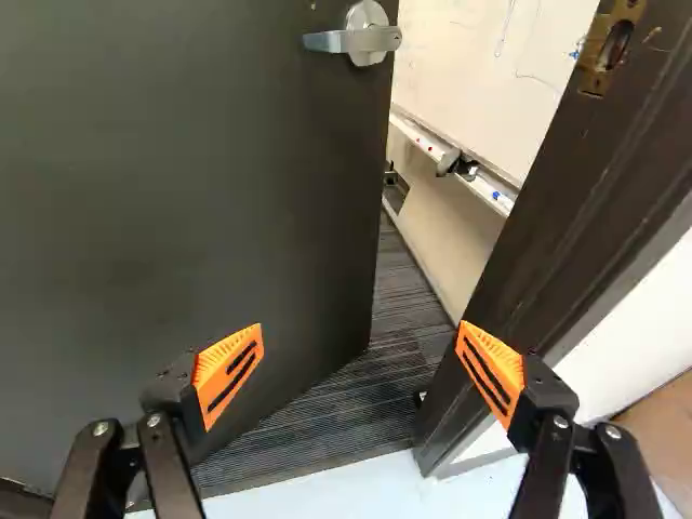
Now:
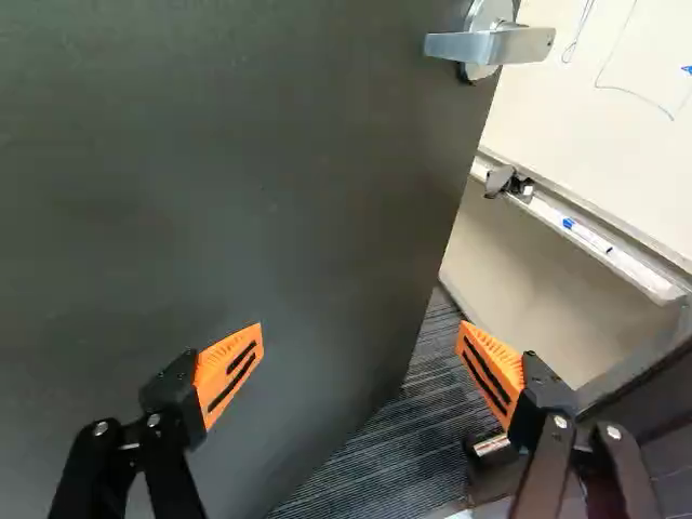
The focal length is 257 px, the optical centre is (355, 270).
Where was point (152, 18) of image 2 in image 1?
[130, 33]
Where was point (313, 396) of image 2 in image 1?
[265, 317]
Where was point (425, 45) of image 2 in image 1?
[305, 43]
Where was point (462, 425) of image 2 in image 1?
[417, 382]
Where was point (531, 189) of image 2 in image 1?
[475, 170]
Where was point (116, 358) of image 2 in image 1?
[108, 226]
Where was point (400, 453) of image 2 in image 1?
[357, 400]
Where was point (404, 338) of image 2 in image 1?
[356, 291]
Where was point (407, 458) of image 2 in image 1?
[363, 404]
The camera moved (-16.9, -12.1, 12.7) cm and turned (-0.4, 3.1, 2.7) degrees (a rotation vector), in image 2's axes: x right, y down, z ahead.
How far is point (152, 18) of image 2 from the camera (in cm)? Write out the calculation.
Match in image 1: (130, 33)
Lens distortion: too large to triangulate
Depth ~ 12.8 cm
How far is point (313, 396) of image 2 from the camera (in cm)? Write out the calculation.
Match in image 1: (265, 317)
Lens distortion: small
With the camera's turn undone = (265, 317) rotated by (0.4, -3.1, -2.7) degrees = (252, 321)
Disparity in y = 321 - 396 = -75 px
Pixels from centre = 321 - 270 = 51 px
Depth = (focal length * move down - pixels from centre * move ahead) / disparity = (257 * (-12.1) - 51 * 12.7) / (-75) = (-3109.7 - 647.7) / (-75) = -3757.4 / (-75) = 50.1 cm
